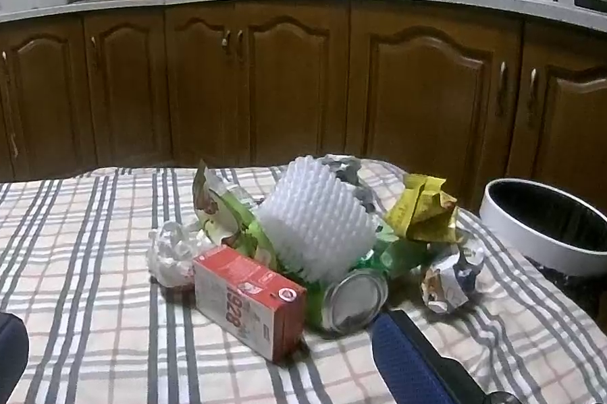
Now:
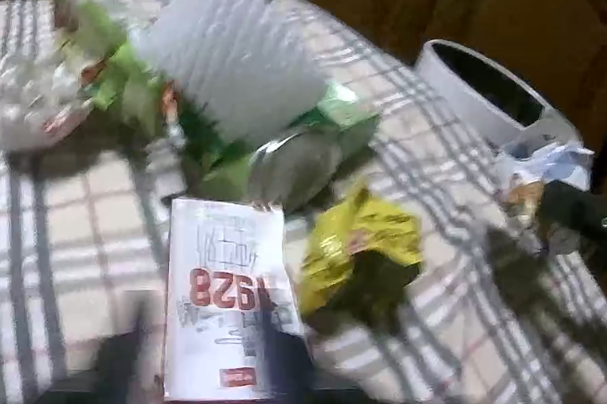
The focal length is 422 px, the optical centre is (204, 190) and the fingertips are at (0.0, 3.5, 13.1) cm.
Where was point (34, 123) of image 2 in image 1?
[183, 269]
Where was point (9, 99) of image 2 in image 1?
[166, 253]
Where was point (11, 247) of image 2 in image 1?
[168, 346]
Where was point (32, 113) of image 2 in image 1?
[182, 262]
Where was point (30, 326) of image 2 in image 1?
[179, 390]
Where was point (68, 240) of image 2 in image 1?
[207, 344]
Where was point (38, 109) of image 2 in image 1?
[185, 260]
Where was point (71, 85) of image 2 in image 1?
[210, 244]
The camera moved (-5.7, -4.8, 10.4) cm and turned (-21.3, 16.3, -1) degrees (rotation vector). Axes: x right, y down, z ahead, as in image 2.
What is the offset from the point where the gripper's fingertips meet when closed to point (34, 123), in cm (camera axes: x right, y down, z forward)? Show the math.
In image 1: (183, 269)
Lens distortion: too large to triangulate
Depth by eye ≈ 21.0 cm
Right of the camera ≈ -9.1 cm
Down from the camera ≈ -3.6 cm
Offset = (right, down, depth) - fingertips = (-9.1, -3.6, 21.0) - (0.0, 3.5, 13.1) = (-9.1, -7.1, 7.9) cm
Between the fingers? no
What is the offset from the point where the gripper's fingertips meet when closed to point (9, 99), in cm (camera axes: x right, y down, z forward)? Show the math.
In image 1: (166, 253)
Lens distortion: too large to triangulate
Depth by eye ≈ 20.9 cm
Right of the camera ≈ -10.6 cm
Down from the camera ≈ -5.0 cm
Offset = (right, down, depth) - fingertips = (-10.6, -5.0, 20.9) - (0.0, 3.5, 13.1) = (-10.6, -8.5, 7.8) cm
Between the fingers? no
